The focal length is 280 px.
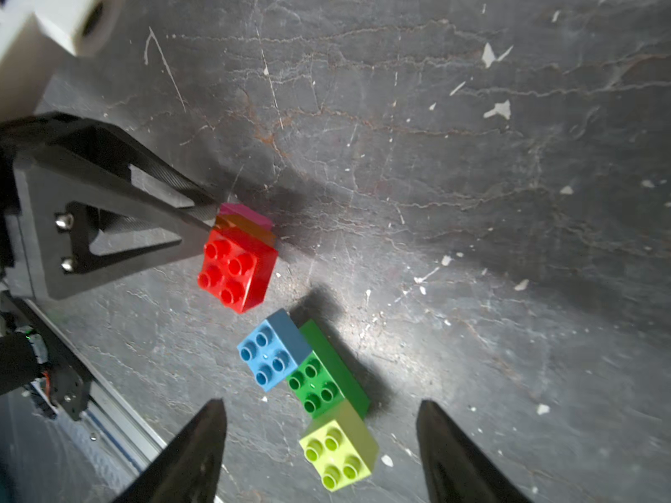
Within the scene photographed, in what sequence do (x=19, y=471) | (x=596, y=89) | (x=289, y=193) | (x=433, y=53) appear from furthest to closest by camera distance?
(x=19, y=471), (x=289, y=193), (x=433, y=53), (x=596, y=89)

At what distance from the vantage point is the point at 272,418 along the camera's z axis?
0.222 metres

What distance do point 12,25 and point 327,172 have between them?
144 millimetres

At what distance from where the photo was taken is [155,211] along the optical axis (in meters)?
0.139

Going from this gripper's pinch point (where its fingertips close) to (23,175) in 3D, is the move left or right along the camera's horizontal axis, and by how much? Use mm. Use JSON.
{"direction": "left", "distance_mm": 122}

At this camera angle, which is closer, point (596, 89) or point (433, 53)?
point (596, 89)

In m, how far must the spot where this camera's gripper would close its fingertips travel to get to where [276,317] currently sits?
0.082

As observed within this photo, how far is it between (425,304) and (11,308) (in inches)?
20.46

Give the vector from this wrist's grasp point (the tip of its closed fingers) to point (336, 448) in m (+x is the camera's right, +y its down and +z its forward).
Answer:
(0.003, 0.049, 0.057)

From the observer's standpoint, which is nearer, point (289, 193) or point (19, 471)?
point (289, 193)

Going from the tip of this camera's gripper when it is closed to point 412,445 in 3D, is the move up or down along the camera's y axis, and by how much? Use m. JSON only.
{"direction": "down", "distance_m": 0.064}

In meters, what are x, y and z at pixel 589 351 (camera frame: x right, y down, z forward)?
(0.121, 0.045, 0.139)

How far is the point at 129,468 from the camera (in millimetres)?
309

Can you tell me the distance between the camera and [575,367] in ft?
0.466

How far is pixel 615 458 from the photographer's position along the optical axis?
141 millimetres

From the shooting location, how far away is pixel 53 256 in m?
0.124

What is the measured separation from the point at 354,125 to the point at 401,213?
0.055 metres

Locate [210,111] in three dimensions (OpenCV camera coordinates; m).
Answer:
(-0.092, -0.096, 0.203)

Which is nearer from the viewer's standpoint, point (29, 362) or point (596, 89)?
point (596, 89)

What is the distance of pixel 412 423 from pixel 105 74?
0.357 meters

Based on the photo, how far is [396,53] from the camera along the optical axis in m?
0.152

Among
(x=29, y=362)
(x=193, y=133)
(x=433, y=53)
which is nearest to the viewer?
(x=433, y=53)

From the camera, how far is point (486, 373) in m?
0.158

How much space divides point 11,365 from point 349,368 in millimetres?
409

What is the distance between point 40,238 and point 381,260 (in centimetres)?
16.5

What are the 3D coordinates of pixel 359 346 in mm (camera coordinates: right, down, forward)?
(15, 58, 185)

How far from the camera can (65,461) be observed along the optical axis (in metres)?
0.369
